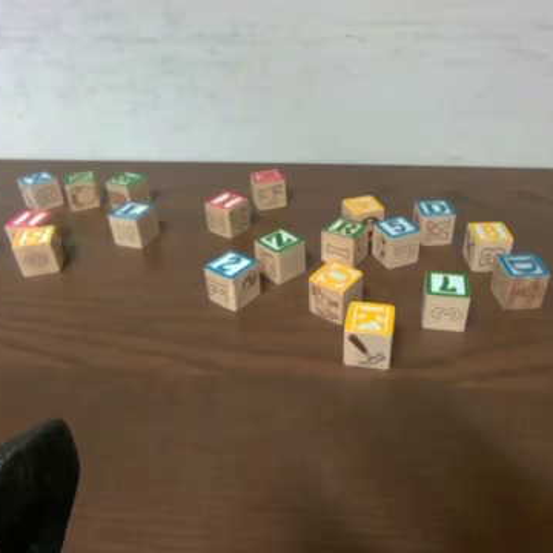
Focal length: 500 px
To move the block at column 370, row 321 away from the middle of the image, do I slide it right or left?
=> right
Does nudging the block at column 370, row 321 on its left side, as the camera sees it, move it farther or closer, relative to the cube at column 281, row 254?
=> farther
